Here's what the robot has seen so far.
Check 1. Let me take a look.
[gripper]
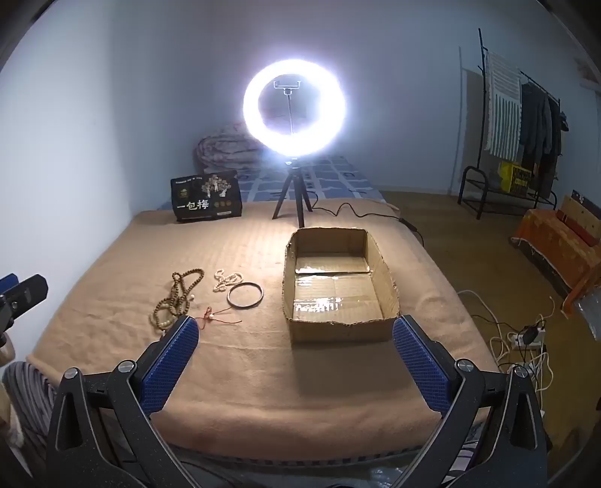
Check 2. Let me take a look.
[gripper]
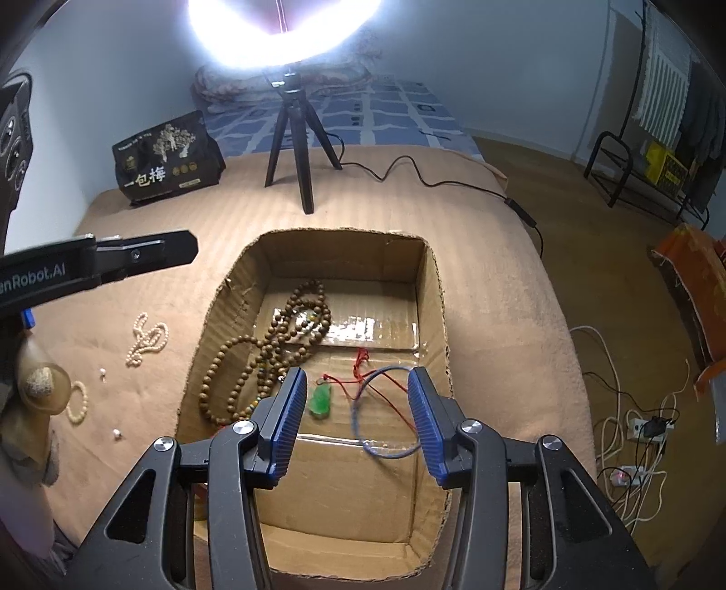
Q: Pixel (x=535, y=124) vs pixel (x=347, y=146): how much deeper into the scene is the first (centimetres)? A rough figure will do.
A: 70 centimeters
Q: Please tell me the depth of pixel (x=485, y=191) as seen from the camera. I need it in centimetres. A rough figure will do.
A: 41 centimeters
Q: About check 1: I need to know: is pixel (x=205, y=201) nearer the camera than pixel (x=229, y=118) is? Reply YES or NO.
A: YES
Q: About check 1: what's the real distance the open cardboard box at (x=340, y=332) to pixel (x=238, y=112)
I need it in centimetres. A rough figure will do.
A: 182 centimeters
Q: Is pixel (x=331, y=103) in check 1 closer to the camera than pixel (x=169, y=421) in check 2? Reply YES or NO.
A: NO
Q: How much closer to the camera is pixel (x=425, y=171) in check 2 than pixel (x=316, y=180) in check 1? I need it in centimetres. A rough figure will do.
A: 66 centimeters
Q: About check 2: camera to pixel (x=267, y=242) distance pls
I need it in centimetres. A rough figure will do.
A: 26 centimeters
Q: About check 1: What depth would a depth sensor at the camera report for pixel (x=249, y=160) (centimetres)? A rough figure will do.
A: 130 centimeters
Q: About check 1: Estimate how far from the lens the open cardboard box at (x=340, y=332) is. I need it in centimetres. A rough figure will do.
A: 30 centimeters
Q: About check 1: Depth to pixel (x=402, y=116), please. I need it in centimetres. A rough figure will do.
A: 155 centimeters
